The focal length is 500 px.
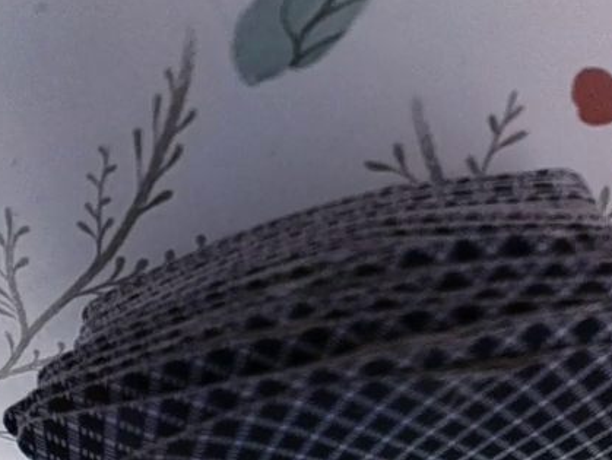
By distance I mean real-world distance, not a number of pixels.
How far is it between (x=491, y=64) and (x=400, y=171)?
0.050 ft

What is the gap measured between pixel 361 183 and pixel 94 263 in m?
0.035

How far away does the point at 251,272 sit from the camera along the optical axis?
1.96 inches

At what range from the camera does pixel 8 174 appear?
51 mm

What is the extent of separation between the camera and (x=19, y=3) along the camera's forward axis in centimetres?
4.0

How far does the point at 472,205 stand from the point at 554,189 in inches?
0.47

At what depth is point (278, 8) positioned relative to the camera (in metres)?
0.043

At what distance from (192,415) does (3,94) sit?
38 mm

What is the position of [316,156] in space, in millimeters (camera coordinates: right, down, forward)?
(1, -8, 52)

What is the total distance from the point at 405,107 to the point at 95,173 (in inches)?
1.34

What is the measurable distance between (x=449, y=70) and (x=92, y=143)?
0.038m

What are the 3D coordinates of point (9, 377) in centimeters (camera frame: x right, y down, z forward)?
(-5.1, 2.4, 7.2)

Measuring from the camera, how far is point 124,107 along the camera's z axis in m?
0.048

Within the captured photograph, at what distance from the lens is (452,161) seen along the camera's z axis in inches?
2.09

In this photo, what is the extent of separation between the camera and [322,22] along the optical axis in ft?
0.144

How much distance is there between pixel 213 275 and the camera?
0.053 m

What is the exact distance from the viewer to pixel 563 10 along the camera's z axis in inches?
1.68

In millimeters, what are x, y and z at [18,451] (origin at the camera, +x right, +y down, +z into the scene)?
(-63, 46, 88)
